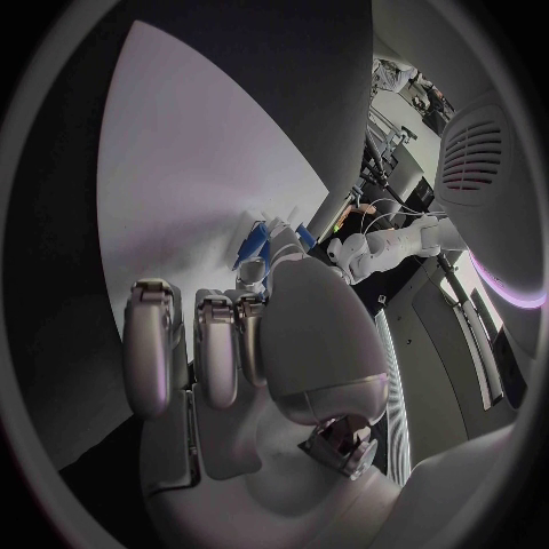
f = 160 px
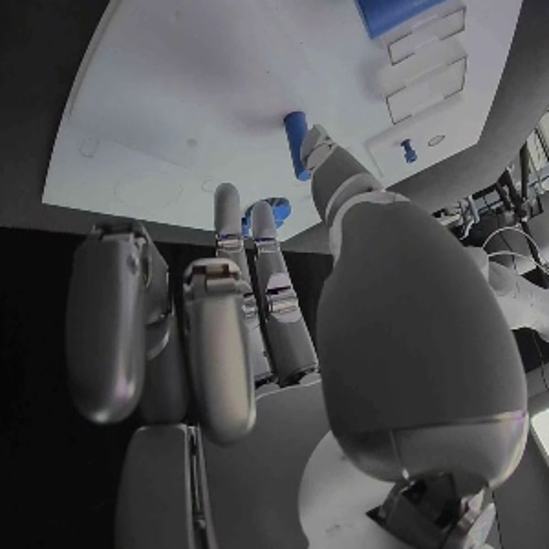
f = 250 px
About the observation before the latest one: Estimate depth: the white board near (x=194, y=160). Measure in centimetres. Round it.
Around 7 centimeters.
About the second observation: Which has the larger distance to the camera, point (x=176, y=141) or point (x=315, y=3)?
Point (x=176, y=141).
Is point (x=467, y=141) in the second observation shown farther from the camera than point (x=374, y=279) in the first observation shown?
No.
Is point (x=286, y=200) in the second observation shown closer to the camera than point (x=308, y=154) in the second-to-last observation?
No.
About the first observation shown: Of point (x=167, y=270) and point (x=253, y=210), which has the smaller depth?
Point (x=167, y=270).
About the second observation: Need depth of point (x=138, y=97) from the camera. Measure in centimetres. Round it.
Around 11 centimeters.
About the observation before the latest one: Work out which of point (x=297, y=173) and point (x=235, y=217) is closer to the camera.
Point (x=235, y=217).
